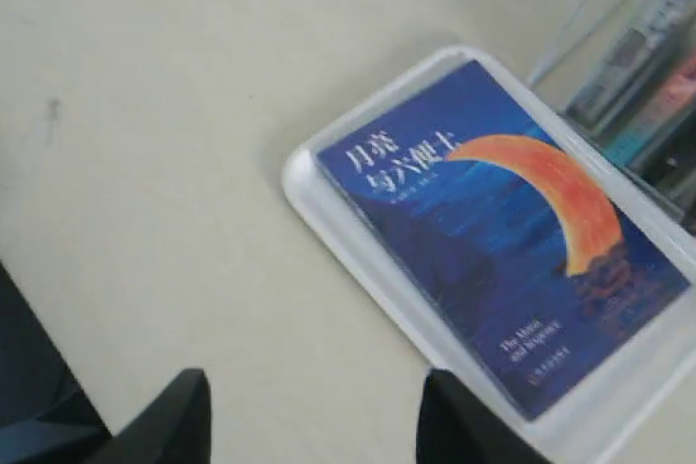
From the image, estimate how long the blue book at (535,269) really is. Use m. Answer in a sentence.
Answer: End to end, the blue book at (535,269) spans about 0.213 metres.
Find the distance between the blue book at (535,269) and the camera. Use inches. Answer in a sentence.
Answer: In camera coordinates, the blue book at (535,269) has a depth of 15.6 inches.
